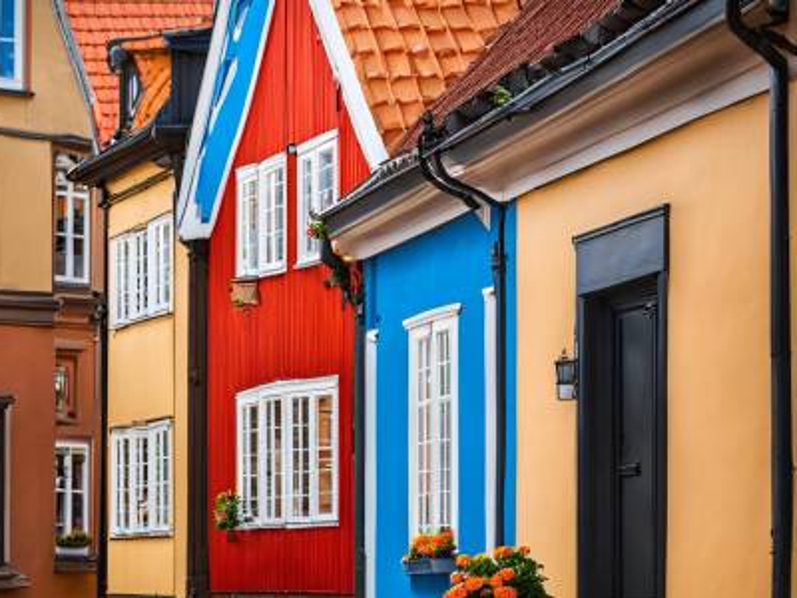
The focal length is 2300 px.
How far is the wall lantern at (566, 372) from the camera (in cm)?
1481.2
